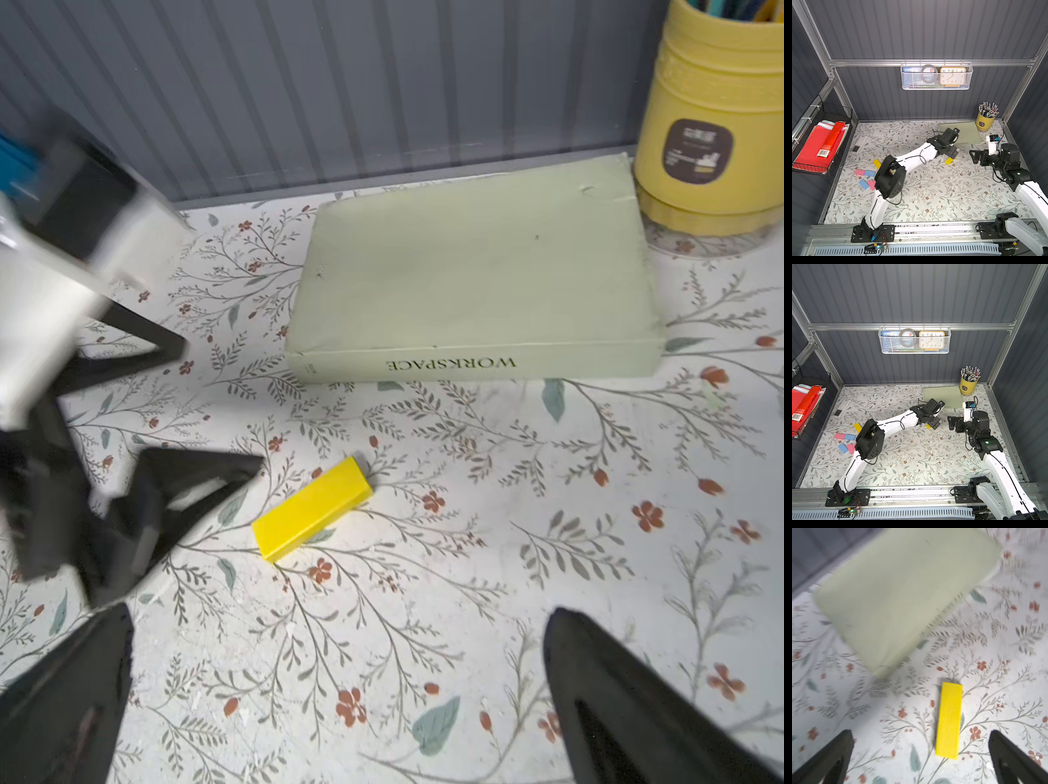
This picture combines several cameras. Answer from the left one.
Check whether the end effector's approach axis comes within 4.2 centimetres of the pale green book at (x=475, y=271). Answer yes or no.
No
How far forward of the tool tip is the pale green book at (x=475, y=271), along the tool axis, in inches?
11.2 inches
